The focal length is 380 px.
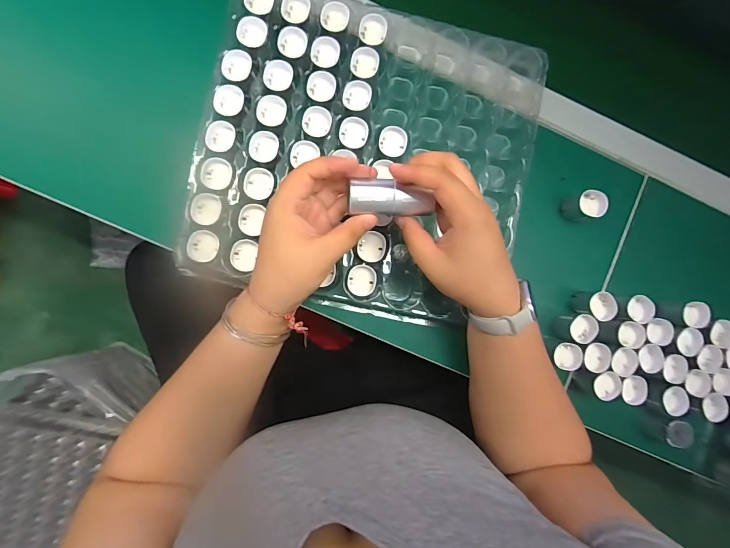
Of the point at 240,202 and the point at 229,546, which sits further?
the point at 240,202

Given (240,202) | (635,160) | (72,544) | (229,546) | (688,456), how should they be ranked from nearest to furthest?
(229,546) < (72,544) < (240,202) < (688,456) < (635,160)

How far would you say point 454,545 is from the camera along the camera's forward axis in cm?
22.7

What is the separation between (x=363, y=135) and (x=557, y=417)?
12.85 inches

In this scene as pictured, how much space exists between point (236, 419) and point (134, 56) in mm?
509

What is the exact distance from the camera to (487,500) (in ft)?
0.861

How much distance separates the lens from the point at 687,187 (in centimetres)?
50.1

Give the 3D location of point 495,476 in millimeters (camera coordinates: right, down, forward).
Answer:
(100, 155, 290)

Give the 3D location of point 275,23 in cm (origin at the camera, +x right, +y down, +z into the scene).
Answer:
(-8.9, -24.7, 37.5)

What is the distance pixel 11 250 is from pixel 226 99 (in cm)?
104.0

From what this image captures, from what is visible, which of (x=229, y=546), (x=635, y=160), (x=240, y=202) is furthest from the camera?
(x=635, y=160)

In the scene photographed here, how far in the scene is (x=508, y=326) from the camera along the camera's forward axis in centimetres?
31.2

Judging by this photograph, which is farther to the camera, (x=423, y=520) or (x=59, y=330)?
(x=59, y=330)

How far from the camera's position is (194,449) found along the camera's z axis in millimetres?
346

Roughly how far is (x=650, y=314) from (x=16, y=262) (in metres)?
1.403

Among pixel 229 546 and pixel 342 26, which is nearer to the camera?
pixel 229 546

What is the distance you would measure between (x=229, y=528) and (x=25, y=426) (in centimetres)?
80.3

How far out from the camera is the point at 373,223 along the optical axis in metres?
0.318

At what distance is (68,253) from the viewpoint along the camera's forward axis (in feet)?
3.443

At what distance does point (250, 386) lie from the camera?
0.369 metres

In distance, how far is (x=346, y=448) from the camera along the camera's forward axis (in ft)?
0.988

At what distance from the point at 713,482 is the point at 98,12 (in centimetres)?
93.2

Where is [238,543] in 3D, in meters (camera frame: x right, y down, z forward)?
(-0.080, 0.169, 0.238)
